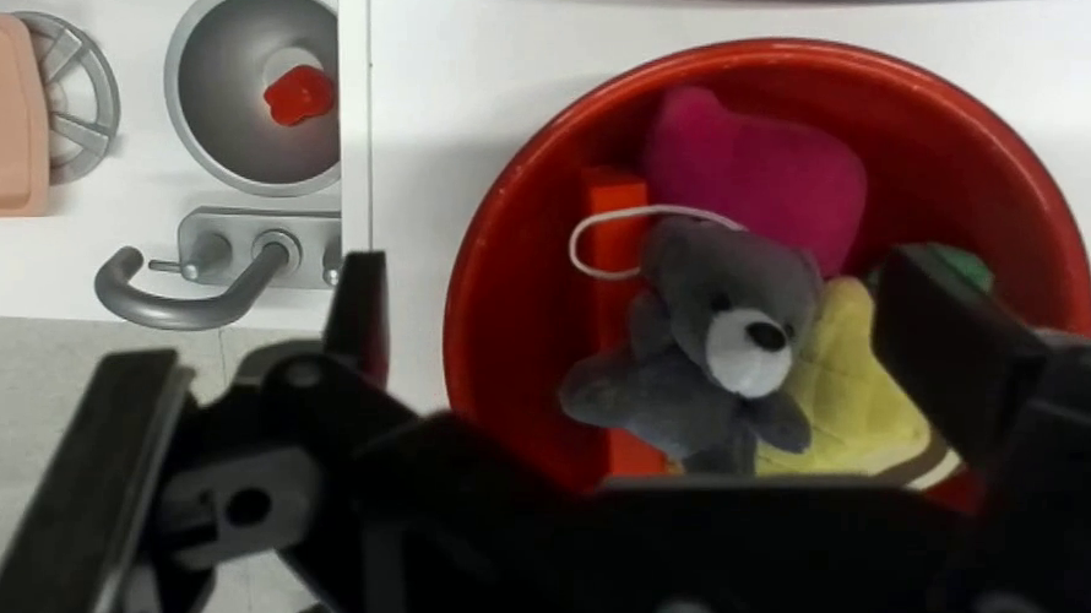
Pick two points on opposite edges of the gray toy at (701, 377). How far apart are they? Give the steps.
True size ≈ 5.7 cm
Edge pixels: (667, 454), (765, 239)
Size in the image = sqrt((765 - 667)^2 + (454 - 239)^2) = 236 px
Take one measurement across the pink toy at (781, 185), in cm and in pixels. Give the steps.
True size ≈ 6.1 cm
Edge pixels: (651, 128), (860, 220)
Size in the image = sqrt((860 - 651)^2 + (220 - 128)^2) = 228 px
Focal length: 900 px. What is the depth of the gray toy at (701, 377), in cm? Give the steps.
Distance from the camera = focal length * true size / size in the image = 900 * 5.7 / 236 = 21.7 cm
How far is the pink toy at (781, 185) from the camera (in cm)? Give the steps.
Distance from the camera = focal length * true size / size in the image = 900 * 6.1 / 228 = 24.1 cm
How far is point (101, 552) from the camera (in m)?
0.084
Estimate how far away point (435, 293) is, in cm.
28.1
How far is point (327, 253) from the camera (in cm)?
64.5
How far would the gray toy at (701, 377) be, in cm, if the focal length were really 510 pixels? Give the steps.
Distance from the camera = focal length * true size / size in the image = 510 * 5.7 / 236 = 12.3 cm
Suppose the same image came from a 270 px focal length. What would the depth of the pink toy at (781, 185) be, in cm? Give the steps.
Distance from the camera = focal length * true size / size in the image = 270 * 6.1 / 228 = 7.2 cm
